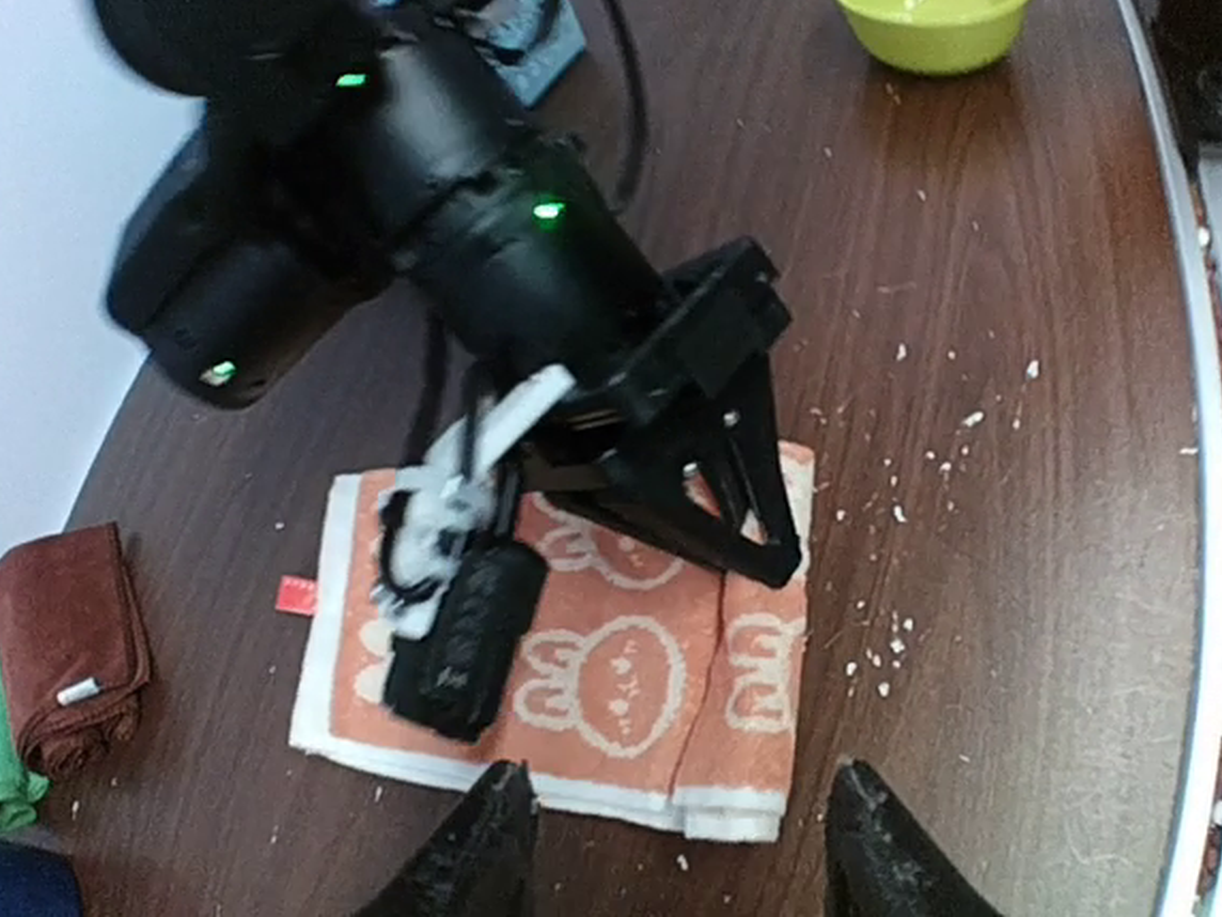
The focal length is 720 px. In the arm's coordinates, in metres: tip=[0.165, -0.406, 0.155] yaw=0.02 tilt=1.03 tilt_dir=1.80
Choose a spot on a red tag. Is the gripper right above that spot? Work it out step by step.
Red tag: pixel (298, 595)
Going straight down, the gripper lands at: (819, 815)
Offset right in the picture ≈ -0.244 m
Offset up in the picture ≈ 0.093 m
Picture right, in the arm's axes = (cos(yaw), sin(yaw)) = (cos(0.02), sin(0.02)) = (1.000, 0.020)
Picture up, in the arm's axes = (-sin(yaw), cos(yaw)) = (-0.020, 1.000)
Move = offset right × picture right + offset up × picture up = -0.244 × (1.000, 0.020) + 0.093 × (-0.020, 1.000) = (-0.246, 0.088) m
Goal = tip + move = (0.165, -0.406) + (-0.246, 0.088) = (-0.081, -0.318) m
Length of the move = √((-0.246)² + 0.088²) = 0.261 m
Lined up (within 0.02 m)? 0.261 ≥ 0.02, so no
